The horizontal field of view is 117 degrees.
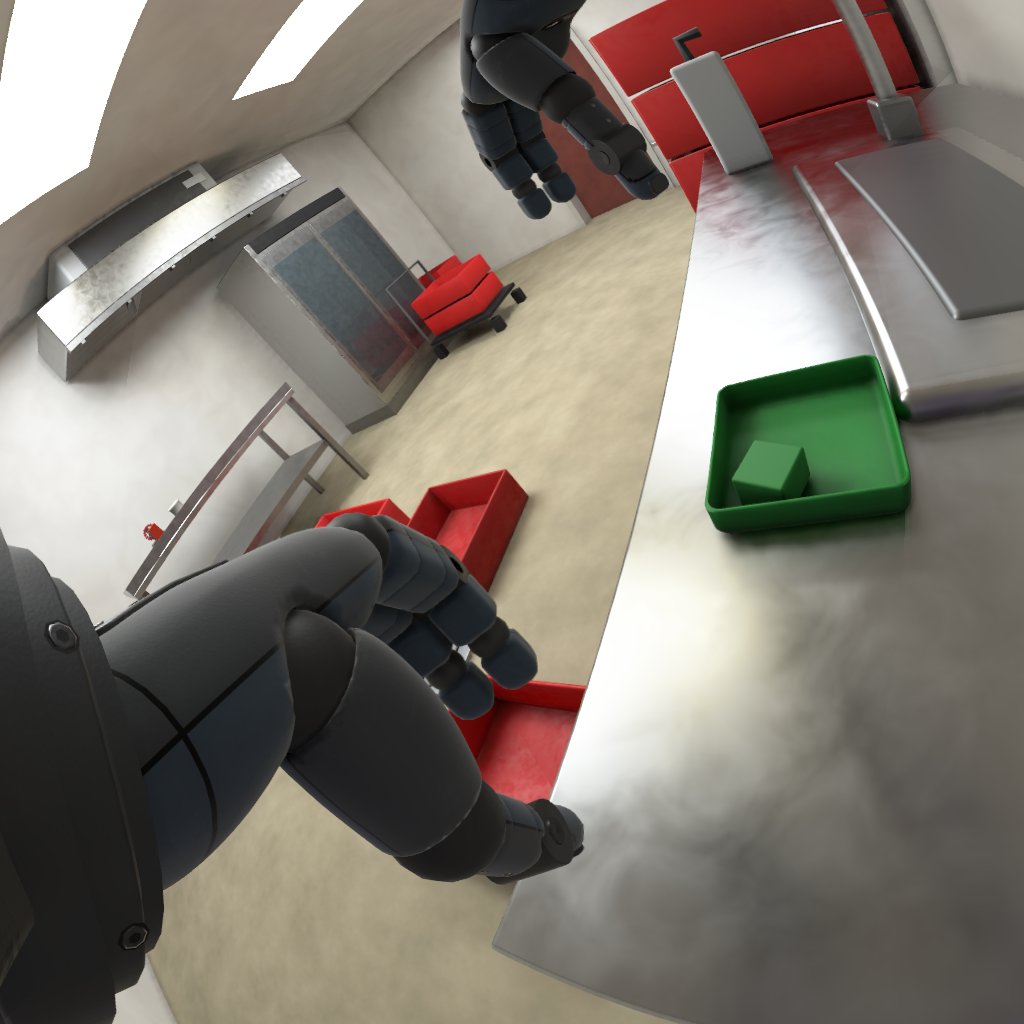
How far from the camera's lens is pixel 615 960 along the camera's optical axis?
0.537 feet

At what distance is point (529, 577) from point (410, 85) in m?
5.94

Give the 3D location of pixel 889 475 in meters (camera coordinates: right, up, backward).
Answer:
(0.228, 0.022, -0.242)

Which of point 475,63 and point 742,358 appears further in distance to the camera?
point 742,358

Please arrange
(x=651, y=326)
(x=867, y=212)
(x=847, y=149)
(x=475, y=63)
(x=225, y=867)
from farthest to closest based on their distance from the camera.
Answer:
(x=651, y=326) → (x=225, y=867) → (x=847, y=149) → (x=867, y=212) → (x=475, y=63)

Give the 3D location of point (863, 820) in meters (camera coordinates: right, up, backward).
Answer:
(0.151, -0.132, -0.148)

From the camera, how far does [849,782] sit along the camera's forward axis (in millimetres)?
163

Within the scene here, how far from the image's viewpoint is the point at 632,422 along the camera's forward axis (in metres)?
2.07

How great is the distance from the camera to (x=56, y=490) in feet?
8.39

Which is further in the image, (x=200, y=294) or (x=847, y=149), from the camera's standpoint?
(x=200, y=294)

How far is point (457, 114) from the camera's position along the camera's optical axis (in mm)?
4502

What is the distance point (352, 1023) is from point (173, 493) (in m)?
3.67

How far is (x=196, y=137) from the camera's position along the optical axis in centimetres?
250.0

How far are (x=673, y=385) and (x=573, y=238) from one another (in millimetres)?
5538

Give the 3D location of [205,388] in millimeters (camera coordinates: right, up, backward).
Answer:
(-2574, 1037, -3571)

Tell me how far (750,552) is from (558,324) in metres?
3.38

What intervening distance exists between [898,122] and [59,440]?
4.52 m

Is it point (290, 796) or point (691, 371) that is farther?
point (290, 796)

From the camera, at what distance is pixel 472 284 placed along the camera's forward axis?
12.793 ft

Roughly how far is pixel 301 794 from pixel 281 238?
3939 millimetres

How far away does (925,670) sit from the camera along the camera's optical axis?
0.558 feet

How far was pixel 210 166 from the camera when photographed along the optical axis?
3186 mm

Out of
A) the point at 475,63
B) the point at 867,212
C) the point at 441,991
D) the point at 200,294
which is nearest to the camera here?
the point at 475,63
